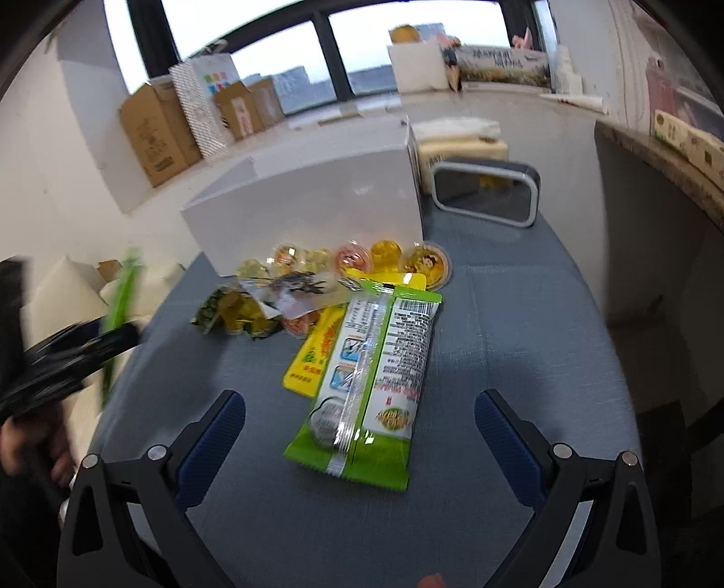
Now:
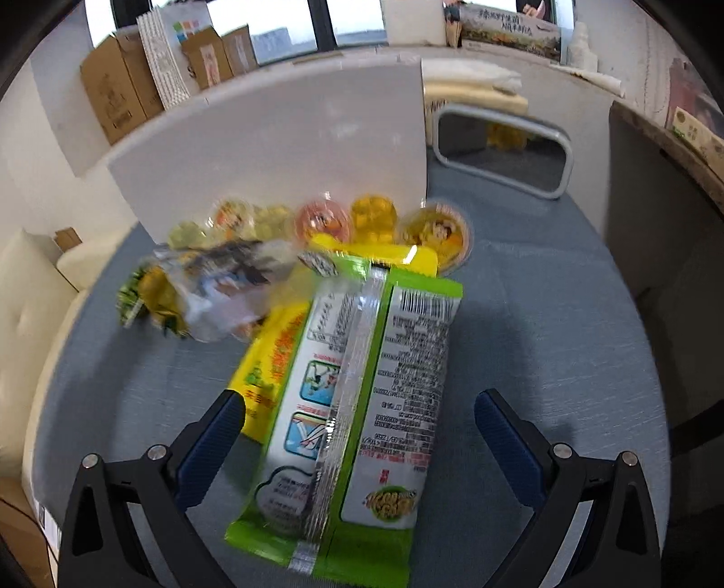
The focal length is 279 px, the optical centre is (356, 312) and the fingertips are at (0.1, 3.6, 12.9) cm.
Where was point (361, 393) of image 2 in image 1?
[375, 354]
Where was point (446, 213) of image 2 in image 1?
[431, 250]
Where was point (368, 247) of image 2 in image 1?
[382, 275]
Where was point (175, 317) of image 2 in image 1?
[251, 323]
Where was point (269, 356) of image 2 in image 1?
[320, 343]
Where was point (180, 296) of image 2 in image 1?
[259, 307]
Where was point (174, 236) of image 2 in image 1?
[241, 270]
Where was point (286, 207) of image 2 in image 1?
[326, 250]
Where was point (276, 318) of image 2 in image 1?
[324, 320]
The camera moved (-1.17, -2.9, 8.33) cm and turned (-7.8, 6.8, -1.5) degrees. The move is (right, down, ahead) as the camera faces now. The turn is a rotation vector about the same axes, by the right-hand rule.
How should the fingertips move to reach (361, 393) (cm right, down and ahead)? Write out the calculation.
Same point in image 1: (375, 354)
Lens distortion: small
Without the rotation = (375, 354) rotated by (7.8, -6.8, 1.5) degrees = (341, 316)
Disparity in y = 316 − 393 = -77 px
Pixels from centre = 316 − 312 = 4 px
Depth = (focal length × move down − pixels from centre × move ahead) / disparity = (279 × (-2.9) − 4 × 8.33) / (-77) = (-809.1 − 33.32) / (-77) = -842.42 / (-77) = 10.9 cm
Right of the camera = (x − centre x) × depth / focal length = (361 − 356) × 10.9 / 279 = 0.2 cm
Down from the camera = (y − centre y) × depth / focal length = (393 − 312) × 10.9 / 279 = 3.2 cm
From the fingertips = (right, down, depth) − fingertips = (0.2, 3.2, 10.9) − (0.1, 3.6, 12.9) = (0.1, -0.4, -2.0) cm
Is that point where the fingertips would close? yes
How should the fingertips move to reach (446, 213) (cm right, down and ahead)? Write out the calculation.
Same point in image 1: (431, 250)
Lens distortion: too large to triangulate
Estimated depth ≈ 14.4 cm
Right of the camera ≈ 5.1 cm
Down from the camera ≈ -5.6 cm
From the fingertips = (right, down, depth) − fingertips = (5.1, -5.6, 14.4) − (0.1, 3.6, 12.9) = (5.0, -9.2, 1.5) cm
Is that point where the fingertips would close? no
